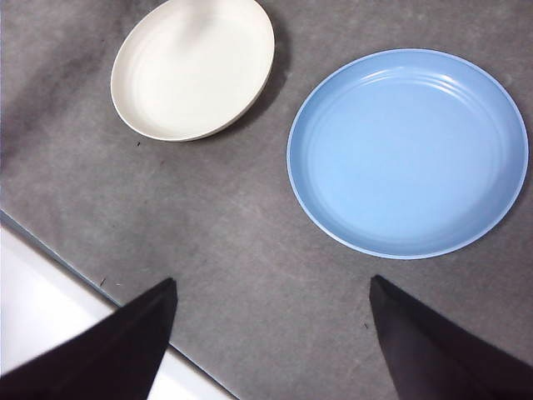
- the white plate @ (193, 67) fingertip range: 15.1 inches
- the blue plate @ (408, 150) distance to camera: 13.7 inches
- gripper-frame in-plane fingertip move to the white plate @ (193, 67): left: 3.7 inches, up: 2.2 inches
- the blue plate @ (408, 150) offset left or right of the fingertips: right: 4.9 inches
